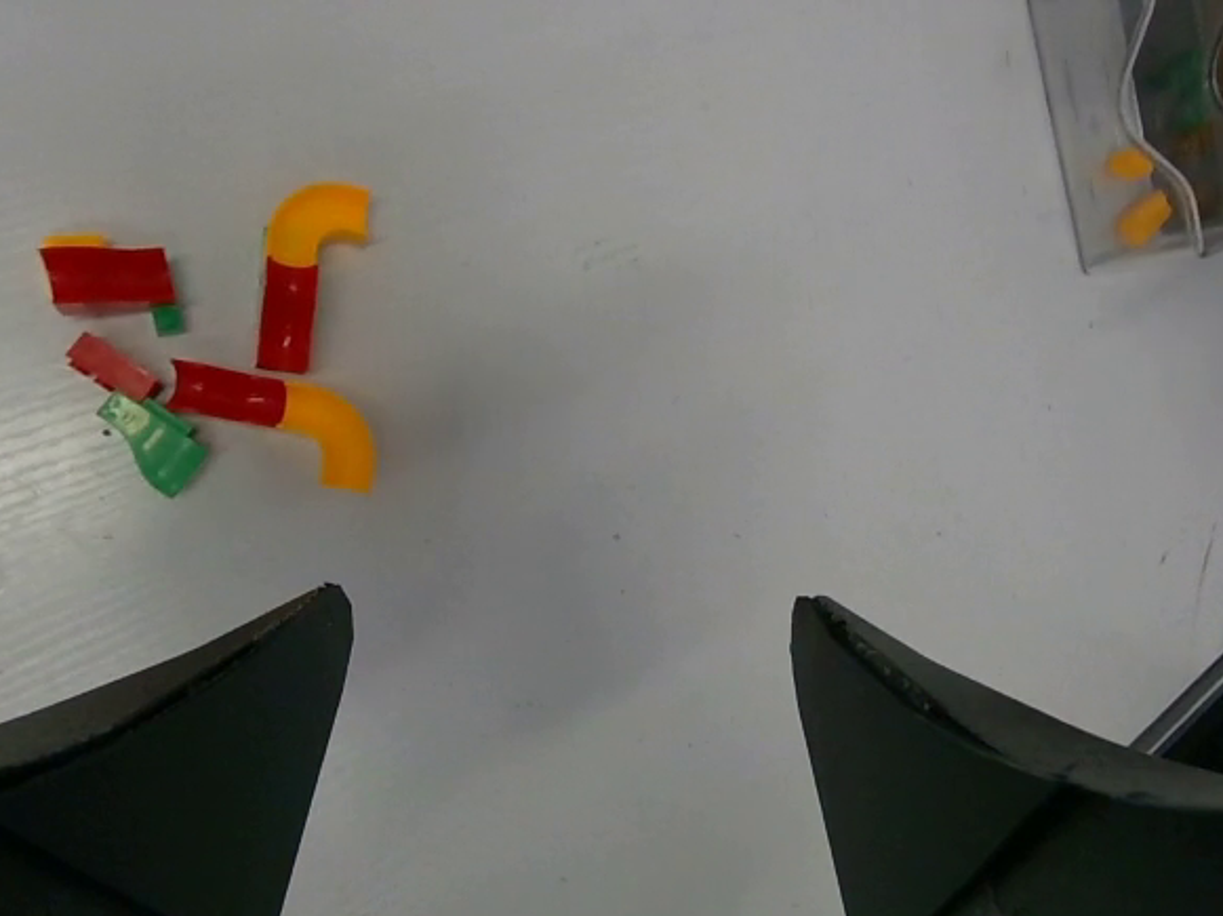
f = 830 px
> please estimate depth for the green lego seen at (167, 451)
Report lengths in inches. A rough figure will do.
The green lego seen at (167, 451) sits about 10 in away.
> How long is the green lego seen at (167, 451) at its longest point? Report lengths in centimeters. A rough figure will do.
My estimate is 3 cm.
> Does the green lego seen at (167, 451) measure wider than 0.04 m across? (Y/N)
N
